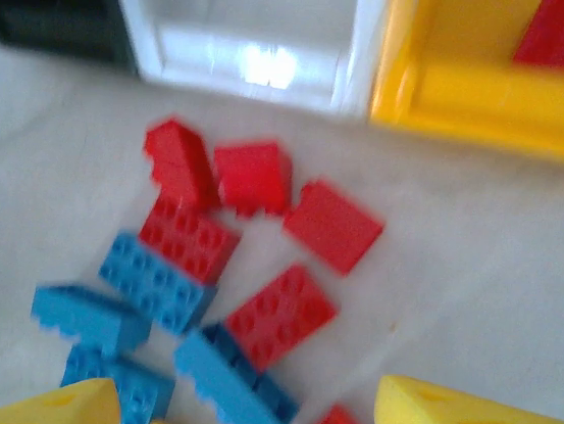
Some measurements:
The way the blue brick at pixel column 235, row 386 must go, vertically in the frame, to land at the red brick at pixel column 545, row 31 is up.
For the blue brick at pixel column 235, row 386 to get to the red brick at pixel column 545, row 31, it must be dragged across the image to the right.
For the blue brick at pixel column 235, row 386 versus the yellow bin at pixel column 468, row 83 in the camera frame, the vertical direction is down.
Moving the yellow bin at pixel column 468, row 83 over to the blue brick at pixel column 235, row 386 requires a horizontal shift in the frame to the left.
